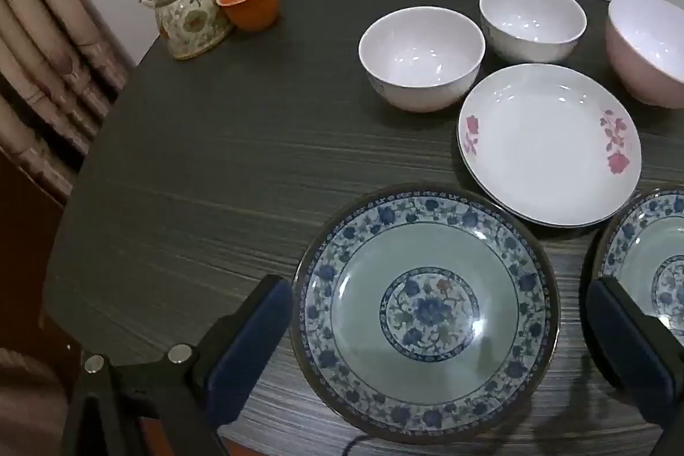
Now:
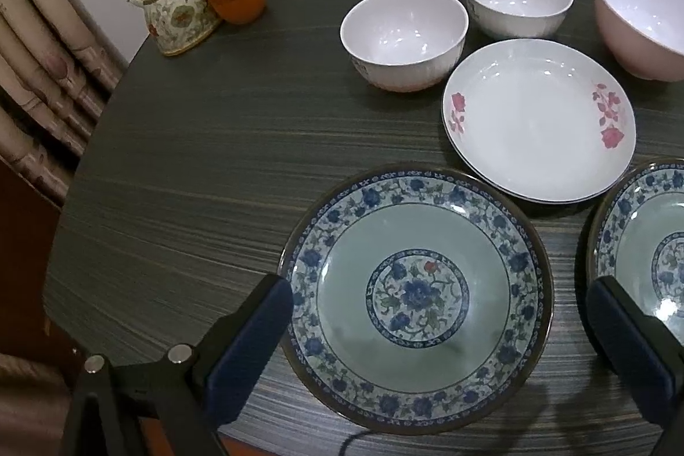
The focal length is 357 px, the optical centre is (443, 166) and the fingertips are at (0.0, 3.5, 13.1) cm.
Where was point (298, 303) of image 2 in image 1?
[313, 317]
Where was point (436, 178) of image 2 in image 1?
[450, 198]
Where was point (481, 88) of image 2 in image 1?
[495, 110]
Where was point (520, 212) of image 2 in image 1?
[530, 234]
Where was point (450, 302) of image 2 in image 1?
[461, 318]
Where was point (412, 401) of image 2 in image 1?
[423, 412]
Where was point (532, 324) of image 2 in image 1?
[539, 341]
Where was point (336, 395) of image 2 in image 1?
[349, 406]
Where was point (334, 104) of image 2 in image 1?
[348, 119]
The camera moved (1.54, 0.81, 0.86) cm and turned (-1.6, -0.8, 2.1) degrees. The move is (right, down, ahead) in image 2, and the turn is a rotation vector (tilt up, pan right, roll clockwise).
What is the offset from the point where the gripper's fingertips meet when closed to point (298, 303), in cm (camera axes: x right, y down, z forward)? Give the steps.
In image 1: (313, 317)
Lens distortion: too large to triangulate
Depth: about 22.6 cm
Right of the camera: about -10.3 cm
Down from the camera: about 9.8 cm
Offset = (right, down, depth) - fingertips = (-10.3, 9.8, 22.6) - (0.0, 3.5, 13.1) = (-10.3, 6.3, 9.5) cm
Between the fingers? no
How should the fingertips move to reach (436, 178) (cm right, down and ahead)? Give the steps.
In image 1: (450, 198)
Lens distortion: small
Corrected for the turn = (450, 198) rotated by (1.6, 0.8, -2.1) degrees = (456, 188)
Parallax in x = 456 - 436 = 20 px
Pixels from centre = 456 - 443 = 13 px
Depth = (focal length * move right - pixels from centre * move ahead) / parallax = (357 * 1.54 - 13 * 0.86) / 20 = (549.78 - 11.18) / 20 = 538.6 / 20 = 26.9 cm
Right of the camera = (x - centre x) * depth / focal length = (436 - 443) * 26.9 / 357 = -0.5 cm
Down from the camera = (y - centre y) * depth / focal length = (178 - 166) * 26.9 / 357 = 0.9 cm
Offset = (right, down, depth) - fingertips = (-0.5, 0.9, 26.9) - (0.0, 3.5, 13.1) = (-0.5, -2.6, 13.8) cm
Between the fingers? no
